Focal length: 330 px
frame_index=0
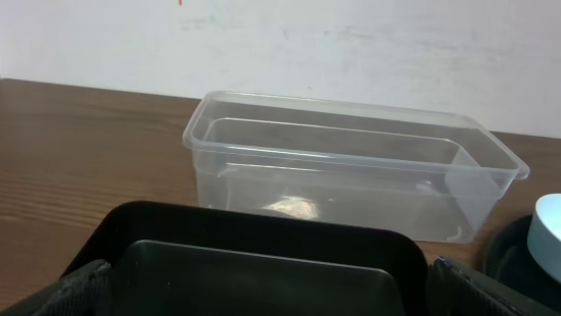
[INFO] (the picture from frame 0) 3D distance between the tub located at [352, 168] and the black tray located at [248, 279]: 132 mm
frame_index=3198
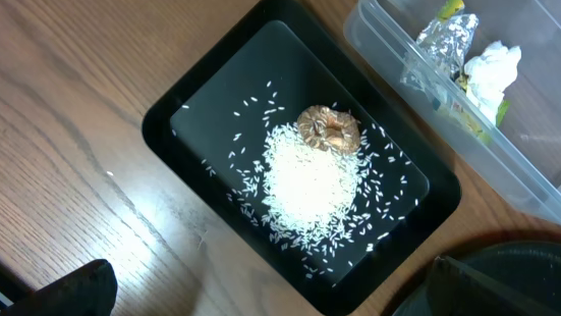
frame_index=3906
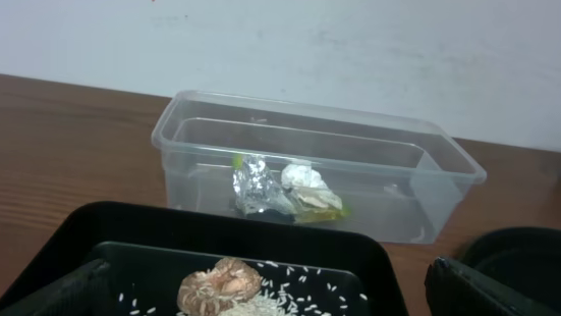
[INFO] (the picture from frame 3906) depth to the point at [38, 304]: 65 mm
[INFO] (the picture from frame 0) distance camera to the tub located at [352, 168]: 294 mm
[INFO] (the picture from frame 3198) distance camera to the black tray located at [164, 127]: 324 mm
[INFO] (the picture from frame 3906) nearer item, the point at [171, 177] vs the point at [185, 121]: The point at [171, 177]
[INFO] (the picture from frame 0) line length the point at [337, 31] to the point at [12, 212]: 501 mm
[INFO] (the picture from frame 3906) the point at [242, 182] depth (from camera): 307 mm
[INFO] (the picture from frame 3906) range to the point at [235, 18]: 536 mm
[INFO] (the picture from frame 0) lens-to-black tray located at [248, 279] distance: 283 mm
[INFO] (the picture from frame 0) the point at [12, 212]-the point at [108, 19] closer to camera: The point at [12, 212]
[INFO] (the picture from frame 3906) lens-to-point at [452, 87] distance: 601 mm
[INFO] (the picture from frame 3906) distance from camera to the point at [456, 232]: 397 mm
